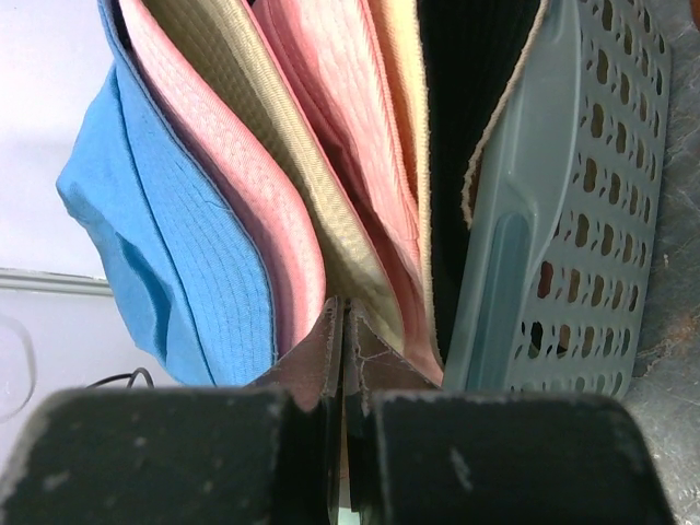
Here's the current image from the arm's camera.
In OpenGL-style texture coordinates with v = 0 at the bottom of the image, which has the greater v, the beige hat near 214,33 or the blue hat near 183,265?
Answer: the beige hat
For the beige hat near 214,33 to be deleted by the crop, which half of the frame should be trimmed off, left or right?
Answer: left
